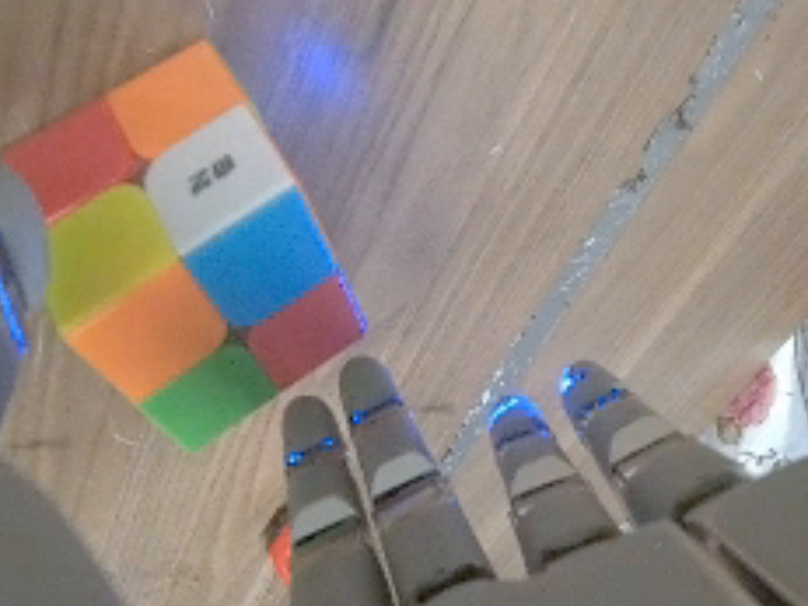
Tell me the distance from the camera to the cube near (190, 243). Report lengths in m. Use a full sentence. -> Measured from the camera, the cube near (190, 243) is 0.139 m away.
How wide does the hand have to open to take the cube near (190, 243) in m? Use a full sentence. -> The cube near (190, 243) is roughly 0.048 m across.
